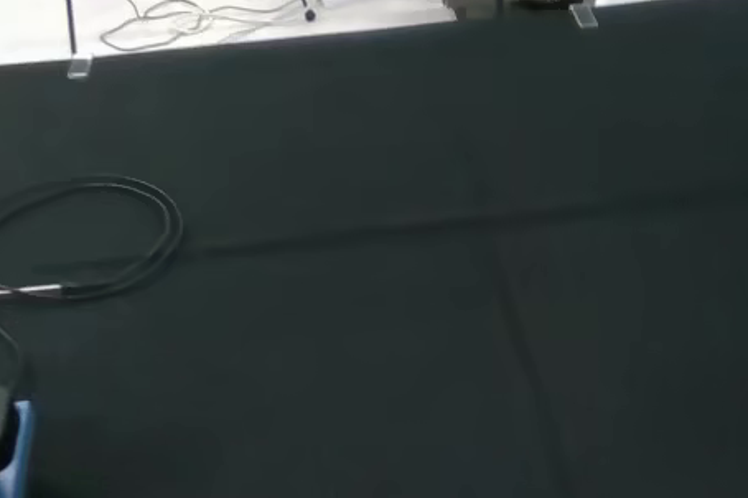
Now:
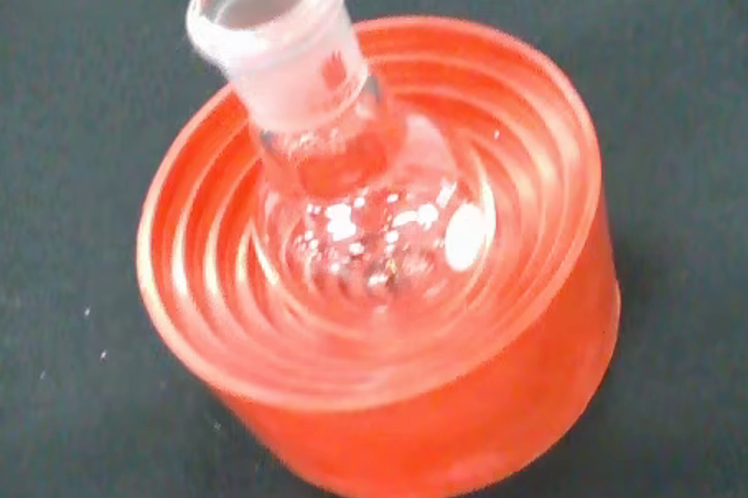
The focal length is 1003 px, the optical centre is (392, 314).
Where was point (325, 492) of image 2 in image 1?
out of view
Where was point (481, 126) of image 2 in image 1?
out of view
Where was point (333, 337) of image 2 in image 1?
out of view
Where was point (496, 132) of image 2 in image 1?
out of view
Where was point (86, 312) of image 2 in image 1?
out of view
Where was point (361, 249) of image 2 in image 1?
out of view
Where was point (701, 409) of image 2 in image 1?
out of view
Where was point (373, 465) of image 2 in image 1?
out of view
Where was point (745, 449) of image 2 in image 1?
out of view
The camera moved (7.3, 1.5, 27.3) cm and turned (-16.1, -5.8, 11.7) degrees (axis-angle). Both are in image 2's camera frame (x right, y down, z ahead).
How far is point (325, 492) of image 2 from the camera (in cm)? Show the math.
Same point in image 1: out of view, so can't triangulate
Estimated depth: about 22.2 cm
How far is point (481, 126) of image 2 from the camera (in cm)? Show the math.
Same point in image 1: out of view, so can't triangulate
Estimated depth: about 21.0 cm
